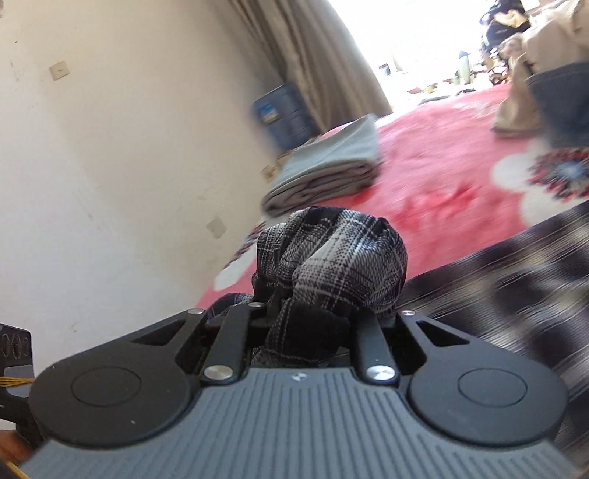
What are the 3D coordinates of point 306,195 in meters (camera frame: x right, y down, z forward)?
(0.010, -0.106, 0.543)

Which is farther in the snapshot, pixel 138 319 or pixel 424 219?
pixel 138 319

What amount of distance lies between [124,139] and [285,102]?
1.013 metres

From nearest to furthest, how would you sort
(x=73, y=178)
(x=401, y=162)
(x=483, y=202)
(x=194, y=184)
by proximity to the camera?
(x=483, y=202) < (x=401, y=162) < (x=73, y=178) < (x=194, y=184)

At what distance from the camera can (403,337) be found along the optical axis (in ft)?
0.268

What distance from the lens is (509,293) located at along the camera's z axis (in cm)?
18.2

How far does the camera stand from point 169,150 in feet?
4.175

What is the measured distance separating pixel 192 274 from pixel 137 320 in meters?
0.384

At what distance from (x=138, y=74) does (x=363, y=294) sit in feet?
5.324

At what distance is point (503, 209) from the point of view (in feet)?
0.904

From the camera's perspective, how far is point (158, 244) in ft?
3.897

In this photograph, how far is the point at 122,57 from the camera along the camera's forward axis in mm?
958

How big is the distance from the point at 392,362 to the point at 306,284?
0.136ft

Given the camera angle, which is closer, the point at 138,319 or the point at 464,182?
the point at 464,182

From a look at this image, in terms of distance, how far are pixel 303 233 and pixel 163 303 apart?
1264 millimetres

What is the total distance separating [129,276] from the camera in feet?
3.412

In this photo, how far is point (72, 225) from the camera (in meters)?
0.836

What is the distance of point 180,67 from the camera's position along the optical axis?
4.212 ft

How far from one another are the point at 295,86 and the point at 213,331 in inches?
70.21

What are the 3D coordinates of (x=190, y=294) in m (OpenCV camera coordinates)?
(-0.559, 0.231, 1.297)

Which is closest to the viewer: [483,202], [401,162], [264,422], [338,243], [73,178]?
[264,422]

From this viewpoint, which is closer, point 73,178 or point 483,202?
point 483,202

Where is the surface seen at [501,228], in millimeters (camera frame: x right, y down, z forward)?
(235, -24, 257)
